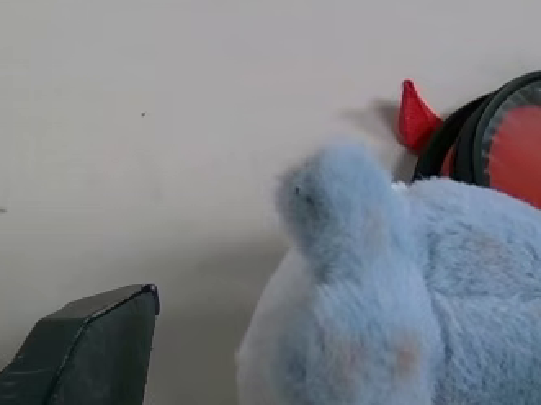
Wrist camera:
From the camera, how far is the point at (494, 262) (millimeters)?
94 mm, roughly.
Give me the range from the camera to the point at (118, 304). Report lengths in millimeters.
Approximately 87 mm.
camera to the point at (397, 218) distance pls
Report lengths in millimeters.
87 mm or so.
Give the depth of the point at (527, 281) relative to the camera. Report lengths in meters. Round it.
Maybe 0.09 m.
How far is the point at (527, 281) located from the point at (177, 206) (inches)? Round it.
About 4 in.
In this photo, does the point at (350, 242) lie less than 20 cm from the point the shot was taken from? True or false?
True.
